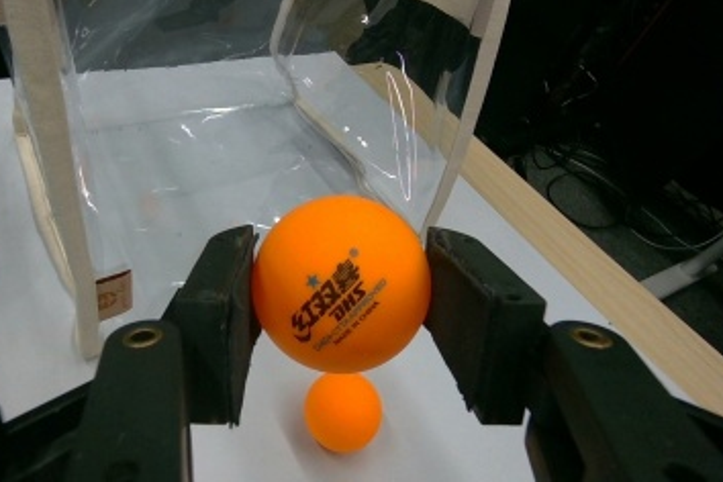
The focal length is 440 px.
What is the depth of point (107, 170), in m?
0.33
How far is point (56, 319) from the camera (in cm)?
25.0
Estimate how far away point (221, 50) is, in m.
0.45
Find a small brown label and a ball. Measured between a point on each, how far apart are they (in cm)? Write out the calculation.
Small brown label: pixel (115, 284), depth ~ 20.9 cm
Ball: pixel (342, 401), depth ~ 21.5 cm
Offset across the image ~ 12.2 cm
Depth offset = 21.5 - 20.9 = 0.6 cm
Distance = sqrt(offset across the image**2 + depth offset**2) = sqrt(12.2**2 + 0.6**2) = 12.2 cm
